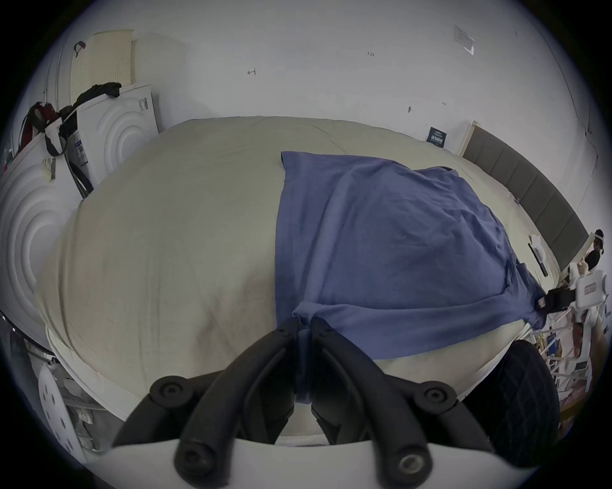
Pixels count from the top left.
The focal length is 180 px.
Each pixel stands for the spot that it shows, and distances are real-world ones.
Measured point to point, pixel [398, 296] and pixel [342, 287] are 70 mm apart.
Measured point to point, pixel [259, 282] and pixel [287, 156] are 289 mm apart.
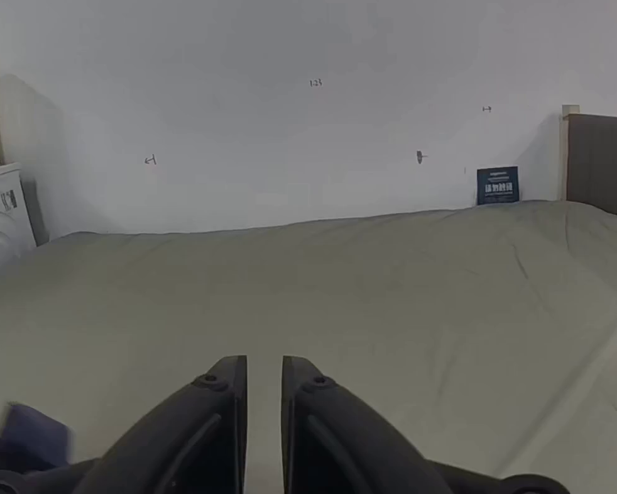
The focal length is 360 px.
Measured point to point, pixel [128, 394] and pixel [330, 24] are 1177 mm apart.
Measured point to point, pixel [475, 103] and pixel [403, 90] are 278 mm apart.
